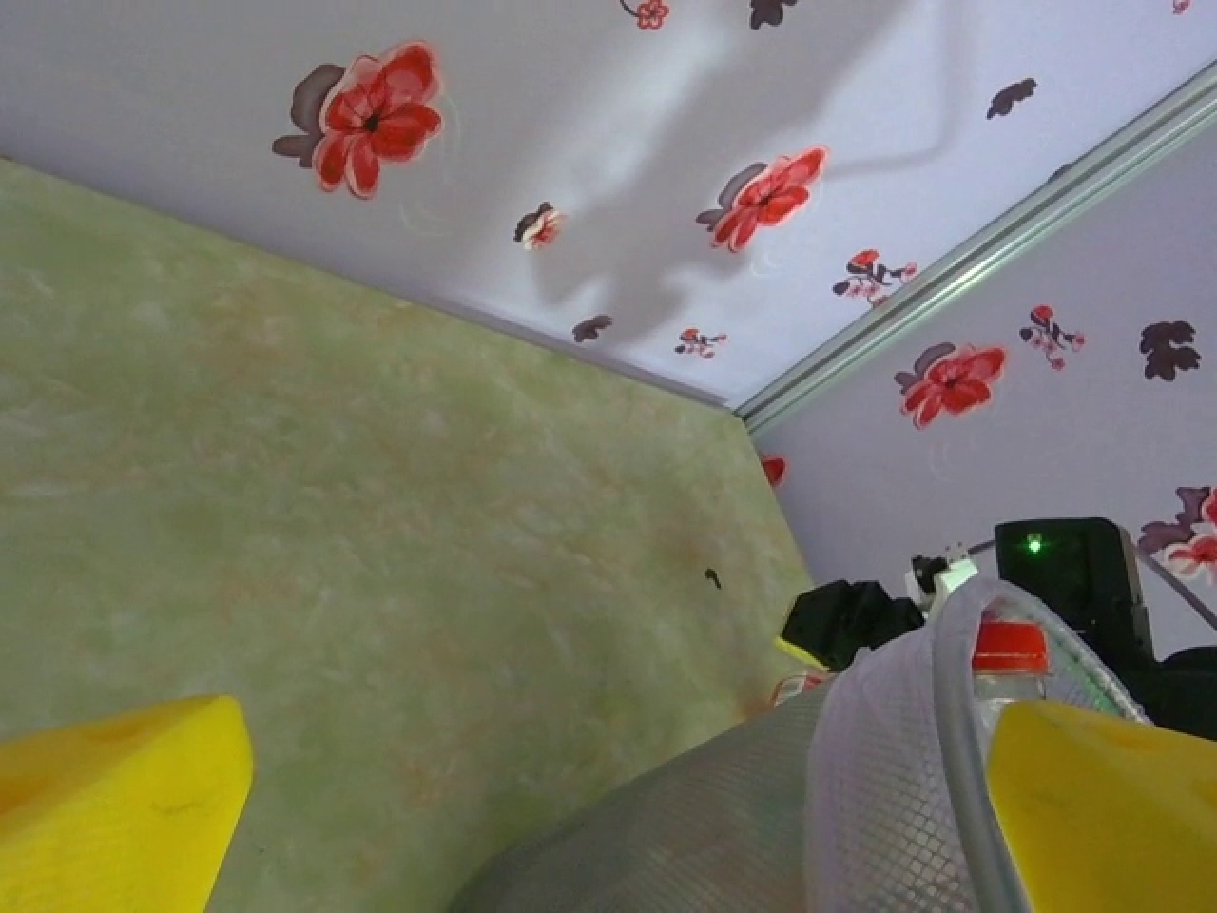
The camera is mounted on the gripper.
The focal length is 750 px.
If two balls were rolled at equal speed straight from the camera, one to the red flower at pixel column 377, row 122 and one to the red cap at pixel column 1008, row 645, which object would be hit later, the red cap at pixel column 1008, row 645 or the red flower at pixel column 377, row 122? The red flower
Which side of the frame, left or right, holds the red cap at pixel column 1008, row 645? Right
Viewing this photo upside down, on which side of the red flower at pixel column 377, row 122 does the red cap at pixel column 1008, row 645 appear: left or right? Left
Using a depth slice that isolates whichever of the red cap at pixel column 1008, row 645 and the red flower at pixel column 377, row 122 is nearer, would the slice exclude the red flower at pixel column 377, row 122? Yes
